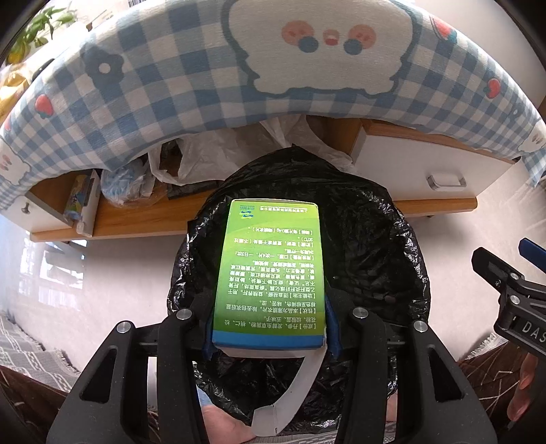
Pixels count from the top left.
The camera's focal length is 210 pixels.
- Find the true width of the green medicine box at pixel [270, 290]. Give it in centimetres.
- 4.7cm.
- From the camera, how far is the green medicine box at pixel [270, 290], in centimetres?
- 8.6cm.
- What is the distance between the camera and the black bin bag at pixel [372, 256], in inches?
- 10.3in.
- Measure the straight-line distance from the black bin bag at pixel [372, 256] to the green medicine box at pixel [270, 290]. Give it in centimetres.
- 22.3cm.
